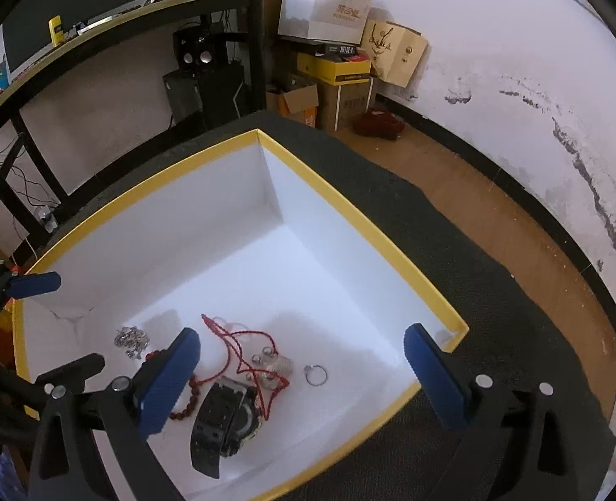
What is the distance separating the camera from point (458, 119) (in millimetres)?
1059

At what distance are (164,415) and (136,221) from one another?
0.190 metres

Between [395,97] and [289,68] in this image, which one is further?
[395,97]

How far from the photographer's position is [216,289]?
0.799 feet

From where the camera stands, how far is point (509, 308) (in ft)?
0.795

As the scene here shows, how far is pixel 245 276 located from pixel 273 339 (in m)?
0.072

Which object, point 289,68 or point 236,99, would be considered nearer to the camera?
point 236,99

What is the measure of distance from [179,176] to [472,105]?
1.398 metres

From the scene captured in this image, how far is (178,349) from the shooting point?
8.6 centimetres

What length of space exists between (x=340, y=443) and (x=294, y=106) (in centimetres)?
108.8

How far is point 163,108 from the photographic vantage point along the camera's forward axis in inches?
36.99

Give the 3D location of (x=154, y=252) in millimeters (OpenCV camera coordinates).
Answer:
(-164, 1, 235)

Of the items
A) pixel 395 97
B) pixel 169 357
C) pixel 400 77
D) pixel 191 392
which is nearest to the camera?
pixel 169 357

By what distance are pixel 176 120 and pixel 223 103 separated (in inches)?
13.88

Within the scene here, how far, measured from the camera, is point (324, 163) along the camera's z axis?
36.6 centimetres

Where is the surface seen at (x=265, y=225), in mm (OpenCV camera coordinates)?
(-49, -29, 287)

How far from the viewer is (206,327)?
222mm

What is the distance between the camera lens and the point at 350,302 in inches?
9.47

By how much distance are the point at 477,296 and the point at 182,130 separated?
128.1cm

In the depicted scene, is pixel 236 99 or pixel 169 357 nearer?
pixel 169 357

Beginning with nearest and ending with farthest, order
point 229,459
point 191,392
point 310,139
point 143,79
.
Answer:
1. point 229,459
2. point 191,392
3. point 310,139
4. point 143,79

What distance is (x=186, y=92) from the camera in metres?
0.757

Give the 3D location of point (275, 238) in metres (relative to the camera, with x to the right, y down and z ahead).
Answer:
(-0.035, -0.013, 0.278)
